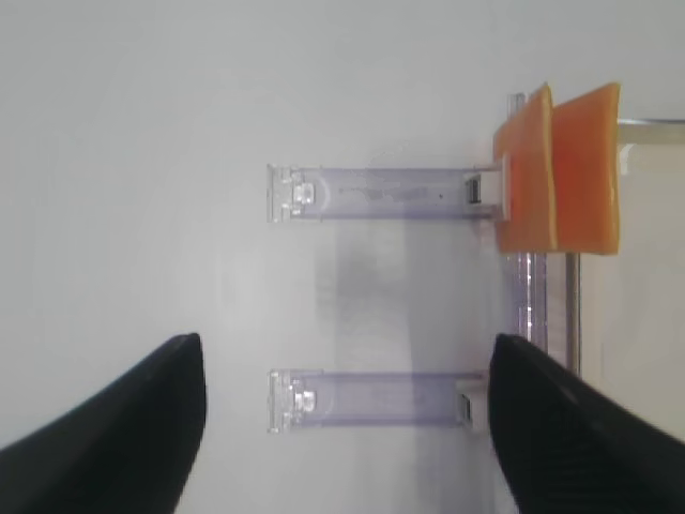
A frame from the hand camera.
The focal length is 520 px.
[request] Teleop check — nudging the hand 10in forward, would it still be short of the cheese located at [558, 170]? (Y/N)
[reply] N
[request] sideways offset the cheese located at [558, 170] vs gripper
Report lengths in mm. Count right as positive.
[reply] 118
